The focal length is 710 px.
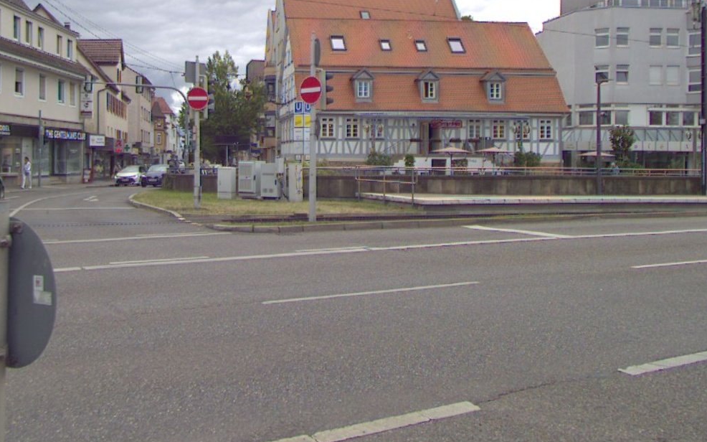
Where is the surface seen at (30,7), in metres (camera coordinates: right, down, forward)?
(-21.29, -13.50, 43.22)

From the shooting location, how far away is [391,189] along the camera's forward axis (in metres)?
23.0

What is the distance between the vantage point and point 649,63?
2372 inches

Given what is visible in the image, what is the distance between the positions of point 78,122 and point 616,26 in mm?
42735

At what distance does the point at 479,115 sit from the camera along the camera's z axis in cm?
4913

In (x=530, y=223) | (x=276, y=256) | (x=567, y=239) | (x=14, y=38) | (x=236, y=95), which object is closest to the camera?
(x=276, y=256)

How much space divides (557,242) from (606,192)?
13947 mm

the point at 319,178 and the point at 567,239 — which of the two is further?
the point at 319,178

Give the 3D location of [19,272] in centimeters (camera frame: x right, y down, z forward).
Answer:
(-409, 63, 827)

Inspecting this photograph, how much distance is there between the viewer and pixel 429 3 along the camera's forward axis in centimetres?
6576

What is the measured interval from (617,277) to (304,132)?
3237 centimetres

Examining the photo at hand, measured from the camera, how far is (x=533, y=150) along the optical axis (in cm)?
4729

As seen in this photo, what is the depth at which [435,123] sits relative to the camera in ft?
159

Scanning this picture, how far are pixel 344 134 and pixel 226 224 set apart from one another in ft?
110

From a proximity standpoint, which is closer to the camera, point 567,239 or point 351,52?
point 567,239

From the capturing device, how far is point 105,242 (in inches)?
435

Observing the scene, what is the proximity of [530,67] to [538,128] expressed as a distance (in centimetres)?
435

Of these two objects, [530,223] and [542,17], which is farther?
[542,17]

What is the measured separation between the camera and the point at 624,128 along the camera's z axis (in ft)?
183

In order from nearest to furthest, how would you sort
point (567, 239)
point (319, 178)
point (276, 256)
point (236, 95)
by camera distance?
point (276, 256)
point (567, 239)
point (319, 178)
point (236, 95)

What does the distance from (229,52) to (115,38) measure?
40.0ft

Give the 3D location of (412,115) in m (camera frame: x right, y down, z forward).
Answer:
(3.88, -6.78, 47.96)

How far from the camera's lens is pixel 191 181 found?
27.9m
